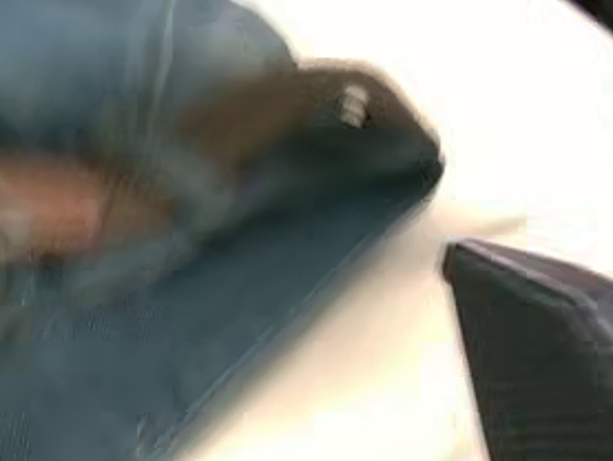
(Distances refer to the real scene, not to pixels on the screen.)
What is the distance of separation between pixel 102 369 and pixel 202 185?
0.068m

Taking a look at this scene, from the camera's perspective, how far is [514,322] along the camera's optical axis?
0.085 meters

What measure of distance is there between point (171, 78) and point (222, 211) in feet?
0.259

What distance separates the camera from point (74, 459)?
191 mm

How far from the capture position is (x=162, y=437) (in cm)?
21.3

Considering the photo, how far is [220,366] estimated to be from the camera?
23.6 centimetres

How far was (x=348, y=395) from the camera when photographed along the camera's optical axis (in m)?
0.268

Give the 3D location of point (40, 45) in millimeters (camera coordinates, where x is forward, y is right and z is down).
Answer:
(287, -90, -62)

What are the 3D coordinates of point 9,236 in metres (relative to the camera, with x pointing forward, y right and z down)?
(0.201, -0.071, 0.001)

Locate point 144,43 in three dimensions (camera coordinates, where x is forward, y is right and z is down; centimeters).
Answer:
(32.5, -6.1, -7.0)

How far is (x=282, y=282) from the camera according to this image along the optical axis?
0.883 feet

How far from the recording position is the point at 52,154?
247 millimetres

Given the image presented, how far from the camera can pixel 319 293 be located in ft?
0.921

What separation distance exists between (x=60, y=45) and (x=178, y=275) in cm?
10.5

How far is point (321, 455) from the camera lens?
24.6 centimetres
